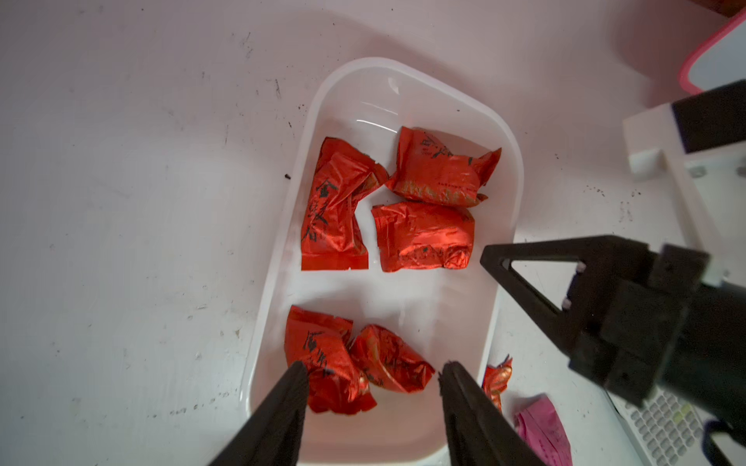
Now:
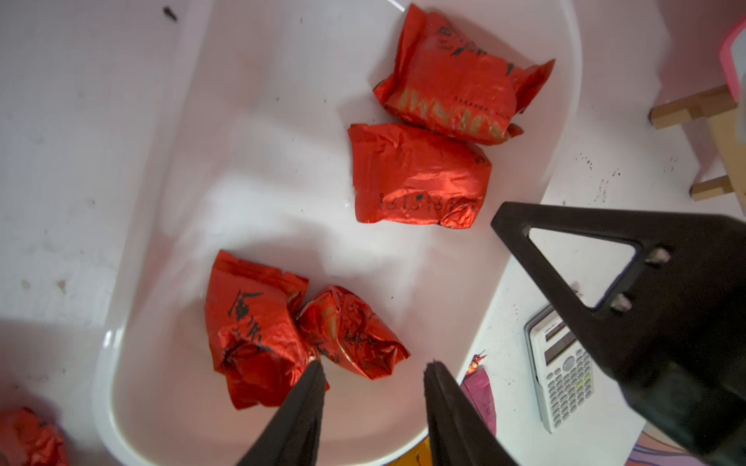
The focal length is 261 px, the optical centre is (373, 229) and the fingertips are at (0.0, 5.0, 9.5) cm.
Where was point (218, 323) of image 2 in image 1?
[297, 355]
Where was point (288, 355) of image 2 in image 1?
[345, 375]
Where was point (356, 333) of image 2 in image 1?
[393, 359]
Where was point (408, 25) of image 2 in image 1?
[402, 139]
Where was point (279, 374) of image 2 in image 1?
[339, 392]
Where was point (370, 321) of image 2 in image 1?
[402, 348]
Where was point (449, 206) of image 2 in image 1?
[448, 253]
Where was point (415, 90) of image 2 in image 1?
[412, 180]
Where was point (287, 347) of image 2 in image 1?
[344, 369]
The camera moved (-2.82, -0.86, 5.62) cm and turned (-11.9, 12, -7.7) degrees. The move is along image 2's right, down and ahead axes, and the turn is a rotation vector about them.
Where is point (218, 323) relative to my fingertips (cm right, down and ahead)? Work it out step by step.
Same point in image 1: (297, 355)
Lens distortion: small, but non-square pixels can throw off triangulation
Depth by eye ≈ 13.1 cm
Right of the camera ≈ -7.8 cm
Down from the camera ≈ 4.4 cm
Offset = (right, down, depth) - fingertips = (-7.8, 4.4, 13.1) - (0.0, 5.0, 9.5) = (-7.8, -0.6, 3.6) cm
Between the fingers? no
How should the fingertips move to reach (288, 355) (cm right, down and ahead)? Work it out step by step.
Same point in image 1: (345, 375)
Lens distortion: small, but non-square pixels can throw off triangulation
Depth by eye ≈ 13.0 cm
Right of the camera ≈ -4.3 cm
Down from the camera ≈ 5.9 cm
Offset = (right, down, depth) - fingertips = (-4.3, 5.9, 13.0) - (0.0, 5.0, 9.5) = (-4.3, 0.9, 3.5) cm
Between the fingers? no
